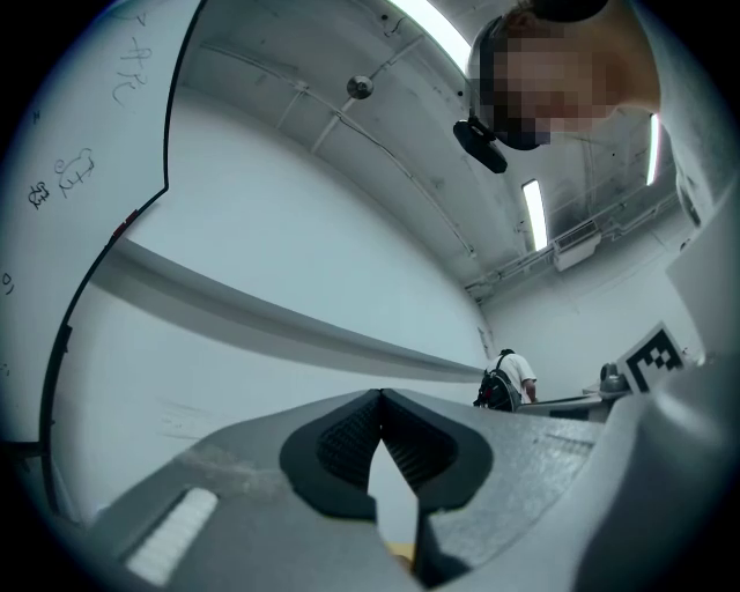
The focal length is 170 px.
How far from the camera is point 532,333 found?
2492mm

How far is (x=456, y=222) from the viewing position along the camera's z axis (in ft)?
7.135

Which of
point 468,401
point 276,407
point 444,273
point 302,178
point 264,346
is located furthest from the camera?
point 444,273

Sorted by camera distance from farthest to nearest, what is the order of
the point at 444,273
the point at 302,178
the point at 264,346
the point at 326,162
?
the point at 444,273
the point at 326,162
the point at 302,178
the point at 264,346

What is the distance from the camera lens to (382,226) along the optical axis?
1583 millimetres

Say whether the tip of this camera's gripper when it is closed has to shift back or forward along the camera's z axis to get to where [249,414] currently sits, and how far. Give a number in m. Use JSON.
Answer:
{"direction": "forward", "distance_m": 0.363}

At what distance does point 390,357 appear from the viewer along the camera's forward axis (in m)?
1.130

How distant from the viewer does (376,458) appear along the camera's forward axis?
27.72 inches

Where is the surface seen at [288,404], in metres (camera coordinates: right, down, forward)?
(-0.342, 0.420, 0.592)

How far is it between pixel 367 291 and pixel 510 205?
2451 millimetres

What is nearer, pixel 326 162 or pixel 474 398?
pixel 326 162

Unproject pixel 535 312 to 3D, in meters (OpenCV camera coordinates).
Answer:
(3.030, 0.255, 2.561)

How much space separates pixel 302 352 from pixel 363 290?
0.460 meters

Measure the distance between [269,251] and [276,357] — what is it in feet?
1.464

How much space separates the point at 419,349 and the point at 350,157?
71.57 inches

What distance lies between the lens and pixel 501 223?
210.6cm

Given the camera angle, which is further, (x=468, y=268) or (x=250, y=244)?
(x=468, y=268)

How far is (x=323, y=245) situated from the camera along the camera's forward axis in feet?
2.953

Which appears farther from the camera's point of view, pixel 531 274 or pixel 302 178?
pixel 531 274

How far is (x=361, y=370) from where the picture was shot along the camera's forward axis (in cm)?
92.2

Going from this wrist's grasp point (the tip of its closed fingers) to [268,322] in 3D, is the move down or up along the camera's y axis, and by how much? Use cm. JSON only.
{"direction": "down", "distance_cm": 4.6}

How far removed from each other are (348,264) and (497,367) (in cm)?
140.0

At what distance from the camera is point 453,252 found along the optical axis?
240.8cm

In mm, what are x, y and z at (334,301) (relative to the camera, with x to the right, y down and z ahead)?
(-184, 10, 797)

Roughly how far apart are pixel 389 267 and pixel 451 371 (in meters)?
1.286

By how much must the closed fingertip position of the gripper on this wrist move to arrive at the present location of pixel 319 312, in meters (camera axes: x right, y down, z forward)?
(-0.238, 0.004, 0.603)

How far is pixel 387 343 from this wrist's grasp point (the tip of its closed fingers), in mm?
874
